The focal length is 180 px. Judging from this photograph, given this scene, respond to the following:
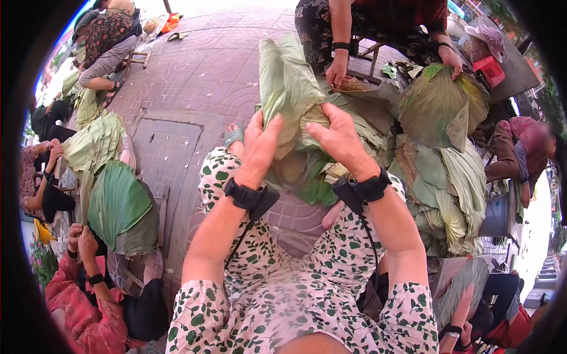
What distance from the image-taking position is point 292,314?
9.17 inches

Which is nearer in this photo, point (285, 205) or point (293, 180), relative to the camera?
point (293, 180)

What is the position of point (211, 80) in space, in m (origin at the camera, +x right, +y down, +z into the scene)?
(-0.470, -0.578, 0.797)

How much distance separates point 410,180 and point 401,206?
1.776ft

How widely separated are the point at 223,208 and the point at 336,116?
22.7 centimetres

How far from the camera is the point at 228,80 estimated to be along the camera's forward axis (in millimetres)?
805

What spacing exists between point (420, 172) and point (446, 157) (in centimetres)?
14.2

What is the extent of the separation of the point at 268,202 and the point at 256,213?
3.2 centimetres

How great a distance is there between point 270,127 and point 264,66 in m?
0.147

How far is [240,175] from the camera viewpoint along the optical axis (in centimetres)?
28.0

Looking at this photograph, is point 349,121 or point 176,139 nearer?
point 349,121

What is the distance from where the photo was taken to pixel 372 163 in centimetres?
25.8

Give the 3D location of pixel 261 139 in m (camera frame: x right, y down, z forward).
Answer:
(-0.055, -0.071, 0.275)

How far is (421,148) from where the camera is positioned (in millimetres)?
646

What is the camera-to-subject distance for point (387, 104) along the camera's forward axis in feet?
2.113

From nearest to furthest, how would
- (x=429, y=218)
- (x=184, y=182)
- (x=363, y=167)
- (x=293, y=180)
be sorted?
(x=363, y=167) → (x=293, y=180) → (x=429, y=218) → (x=184, y=182)

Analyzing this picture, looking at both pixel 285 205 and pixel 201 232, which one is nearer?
pixel 201 232

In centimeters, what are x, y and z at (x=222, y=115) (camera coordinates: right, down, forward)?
(-34.6, -32.5, 74.8)

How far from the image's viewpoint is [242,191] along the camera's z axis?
0.275m

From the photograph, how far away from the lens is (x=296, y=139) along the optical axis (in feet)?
1.043

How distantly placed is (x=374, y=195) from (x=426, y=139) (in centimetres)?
44.0

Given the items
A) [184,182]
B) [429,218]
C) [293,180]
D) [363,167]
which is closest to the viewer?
[363,167]

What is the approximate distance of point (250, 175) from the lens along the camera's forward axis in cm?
27.8
